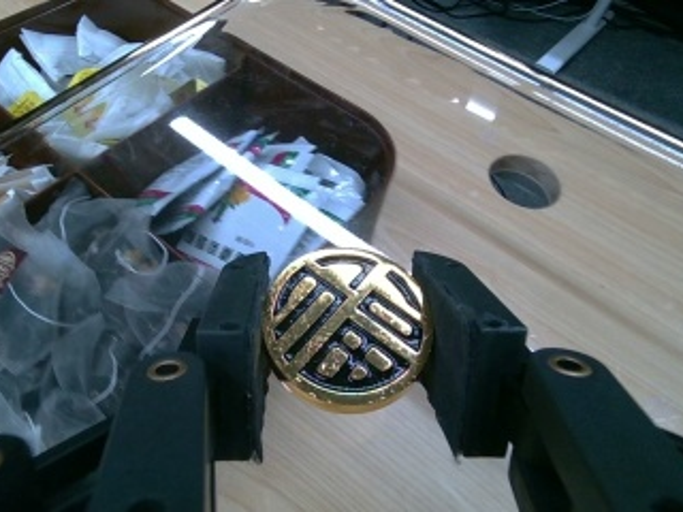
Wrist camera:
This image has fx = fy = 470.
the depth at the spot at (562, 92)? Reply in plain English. Close to 15.5 in.
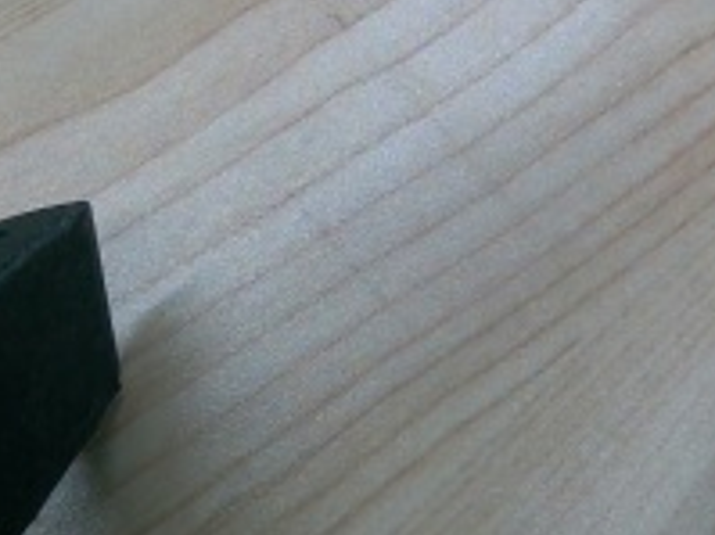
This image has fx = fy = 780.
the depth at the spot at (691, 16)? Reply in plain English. Close to 4.4 in.
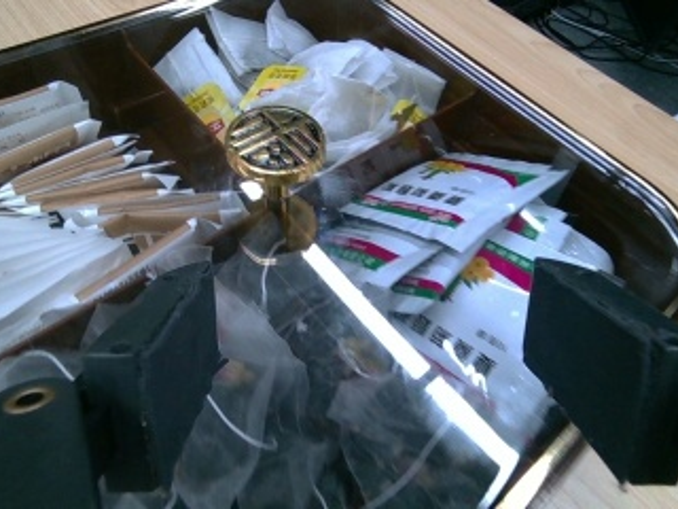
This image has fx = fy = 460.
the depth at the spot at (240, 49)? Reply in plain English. Close to 9.2 in.
